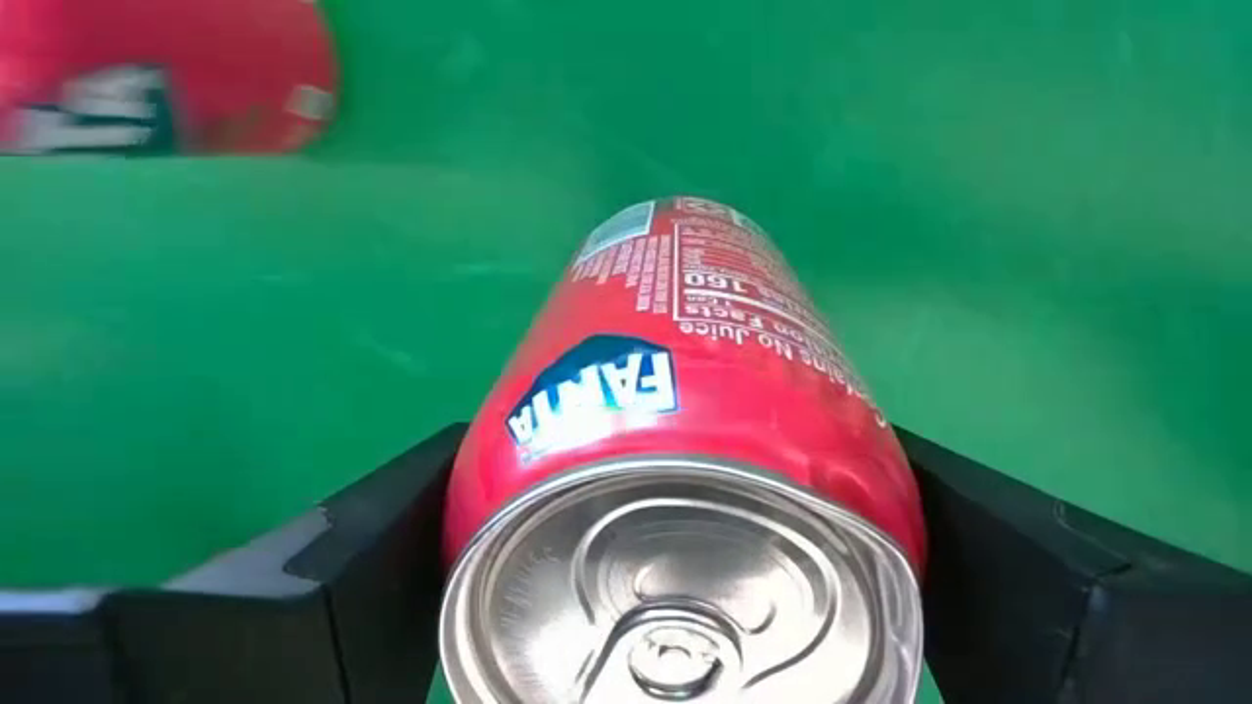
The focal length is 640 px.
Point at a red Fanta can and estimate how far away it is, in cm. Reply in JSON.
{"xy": [685, 534], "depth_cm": 7.1}
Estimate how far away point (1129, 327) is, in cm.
20.3
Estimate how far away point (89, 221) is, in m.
0.27
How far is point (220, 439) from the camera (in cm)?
29.4
